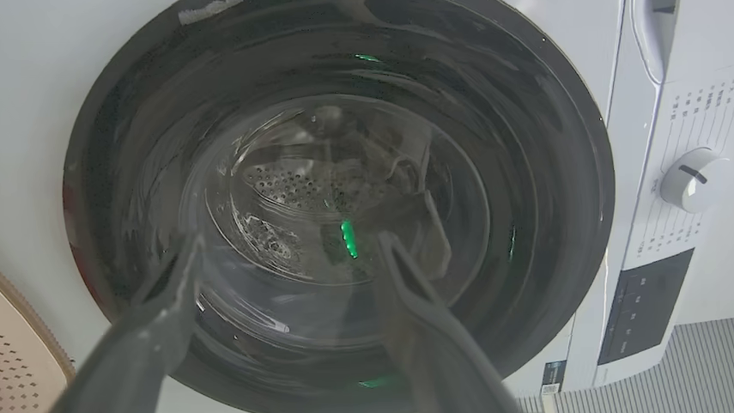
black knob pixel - can't see any black knob
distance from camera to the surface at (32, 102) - 32.9 centimetres
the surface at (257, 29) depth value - 29.2 centimetres
